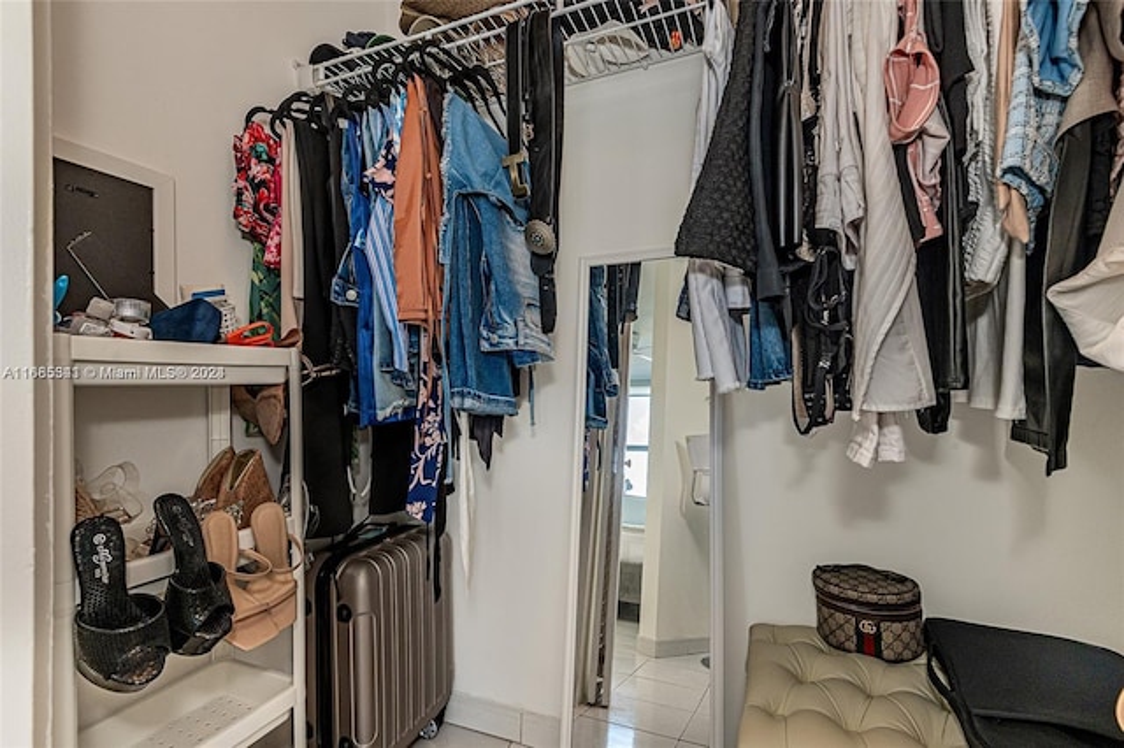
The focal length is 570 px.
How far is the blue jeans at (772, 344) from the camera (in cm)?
113.5
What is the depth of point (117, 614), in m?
0.94
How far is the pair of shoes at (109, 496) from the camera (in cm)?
118.1
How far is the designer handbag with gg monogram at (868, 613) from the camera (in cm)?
132.3
